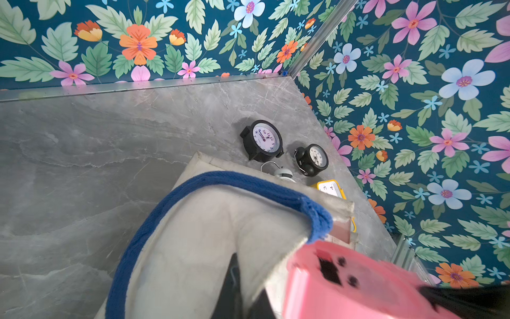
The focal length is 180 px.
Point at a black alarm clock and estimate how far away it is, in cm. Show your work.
Position in the image: (263, 142)
Edge pixels: (255, 121), (269, 160)
Apparent span = √((269 − 255)² + (160 − 121)²) = 41 px
Actual span ≈ 10.8 cm
Depth = focal length × actual span ÷ apparent span = 180 × 10.8 ÷ 41 = 47.4 cm
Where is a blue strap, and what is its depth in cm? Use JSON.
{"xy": [316, 215], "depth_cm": 9.6}
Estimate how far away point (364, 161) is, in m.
0.657
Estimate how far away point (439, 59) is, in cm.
45.7
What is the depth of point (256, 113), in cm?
56.0
